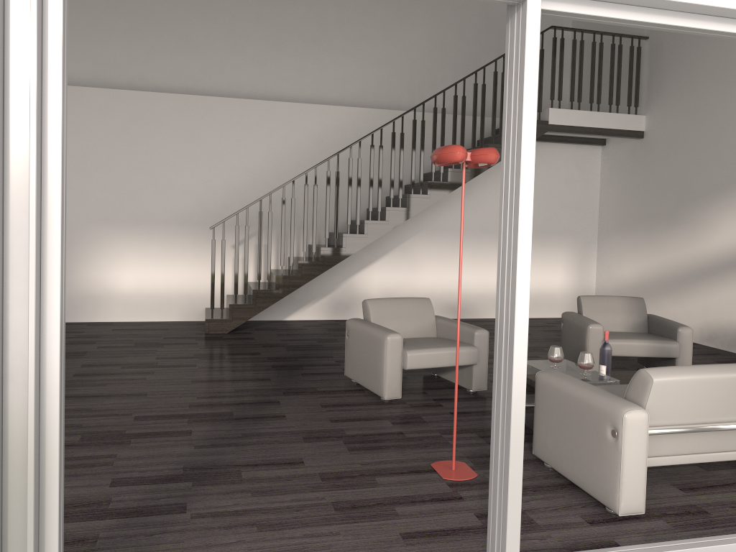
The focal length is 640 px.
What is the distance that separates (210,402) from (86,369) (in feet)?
5.33

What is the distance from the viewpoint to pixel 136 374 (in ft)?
18.2

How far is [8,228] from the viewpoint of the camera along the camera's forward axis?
1.85 metres

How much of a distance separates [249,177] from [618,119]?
5152 mm

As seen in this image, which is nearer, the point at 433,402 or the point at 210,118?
the point at 433,402

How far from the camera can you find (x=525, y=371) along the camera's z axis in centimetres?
229

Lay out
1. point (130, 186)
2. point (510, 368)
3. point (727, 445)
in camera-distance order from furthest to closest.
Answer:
point (130, 186) → point (727, 445) → point (510, 368)

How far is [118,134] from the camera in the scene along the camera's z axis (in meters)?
8.20

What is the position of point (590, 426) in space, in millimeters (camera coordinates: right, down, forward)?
(1113, 877, 3187)

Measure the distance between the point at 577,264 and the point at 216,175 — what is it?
18.4 ft

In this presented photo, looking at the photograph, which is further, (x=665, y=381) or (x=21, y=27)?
(x=665, y=381)

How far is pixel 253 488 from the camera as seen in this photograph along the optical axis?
3.25 metres

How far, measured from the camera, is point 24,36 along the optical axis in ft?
6.04

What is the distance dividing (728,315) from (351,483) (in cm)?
598

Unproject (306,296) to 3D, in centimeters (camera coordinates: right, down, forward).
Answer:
(-86, 63, 890)

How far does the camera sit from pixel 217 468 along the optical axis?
11.5 feet

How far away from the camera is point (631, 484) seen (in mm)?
2976

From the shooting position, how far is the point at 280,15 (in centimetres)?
961

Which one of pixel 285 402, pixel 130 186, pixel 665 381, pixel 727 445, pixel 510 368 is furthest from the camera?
pixel 130 186

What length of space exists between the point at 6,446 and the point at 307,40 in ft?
28.6

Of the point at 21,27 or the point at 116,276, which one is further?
the point at 116,276

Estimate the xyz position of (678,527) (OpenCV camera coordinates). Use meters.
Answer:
(1.44, 1.28, 2.96)

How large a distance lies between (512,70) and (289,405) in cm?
322
